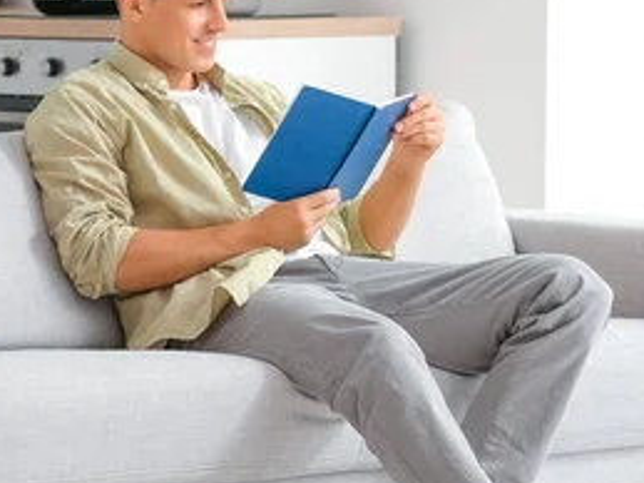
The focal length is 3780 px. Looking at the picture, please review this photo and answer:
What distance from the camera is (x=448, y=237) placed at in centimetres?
604

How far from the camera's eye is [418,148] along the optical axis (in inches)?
213

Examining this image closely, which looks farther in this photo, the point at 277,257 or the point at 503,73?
the point at 503,73

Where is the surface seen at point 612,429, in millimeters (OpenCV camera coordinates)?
(424, 274, 5532)

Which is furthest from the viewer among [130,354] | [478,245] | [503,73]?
[503,73]

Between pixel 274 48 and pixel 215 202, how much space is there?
2.14 metres

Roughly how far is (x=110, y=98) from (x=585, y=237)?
3.30 ft

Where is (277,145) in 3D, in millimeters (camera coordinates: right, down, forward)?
(-61, -131, 5185)

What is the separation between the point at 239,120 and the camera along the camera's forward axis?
5666mm

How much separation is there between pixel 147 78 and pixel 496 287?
0.59m

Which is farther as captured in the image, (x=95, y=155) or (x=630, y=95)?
(x=630, y=95)

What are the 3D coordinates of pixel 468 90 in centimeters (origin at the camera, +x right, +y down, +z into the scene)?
(30, -30, 766)

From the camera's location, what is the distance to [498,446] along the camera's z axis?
5.13 m

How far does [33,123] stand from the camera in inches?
217

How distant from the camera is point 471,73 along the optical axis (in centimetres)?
765

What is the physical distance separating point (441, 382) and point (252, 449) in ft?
1.28

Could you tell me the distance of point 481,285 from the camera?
5374 mm

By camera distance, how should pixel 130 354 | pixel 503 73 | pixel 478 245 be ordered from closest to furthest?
pixel 130 354 < pixel 478 245 < pixel 503 73

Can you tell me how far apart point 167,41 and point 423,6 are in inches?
92.6

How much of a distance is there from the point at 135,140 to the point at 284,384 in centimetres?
47

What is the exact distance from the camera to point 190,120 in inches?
216

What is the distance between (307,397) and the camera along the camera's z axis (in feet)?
16.8

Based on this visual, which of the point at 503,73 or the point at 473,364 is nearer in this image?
the point at 473,364
